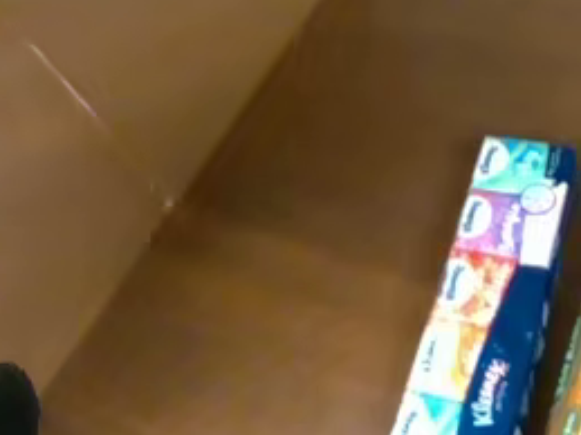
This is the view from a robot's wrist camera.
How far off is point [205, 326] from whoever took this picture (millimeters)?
Depth: 653 mm.
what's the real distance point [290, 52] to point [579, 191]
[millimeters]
About 381 mm apart.
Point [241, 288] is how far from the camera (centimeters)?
About 66.0 cm from the camera.
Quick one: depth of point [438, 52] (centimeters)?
Point [438, 52] sits about 72.7 cm away.
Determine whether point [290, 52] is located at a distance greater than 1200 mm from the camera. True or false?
false
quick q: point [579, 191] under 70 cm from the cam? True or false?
true
